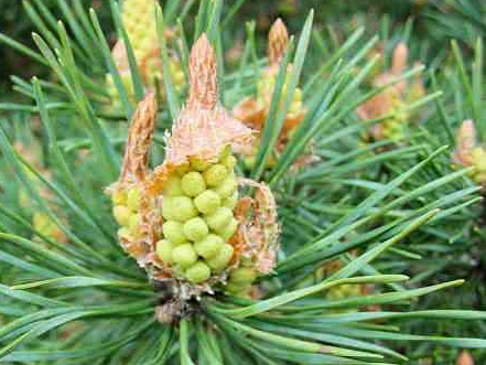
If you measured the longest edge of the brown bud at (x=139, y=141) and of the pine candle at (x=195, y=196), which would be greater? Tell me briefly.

Probably the pine candle.

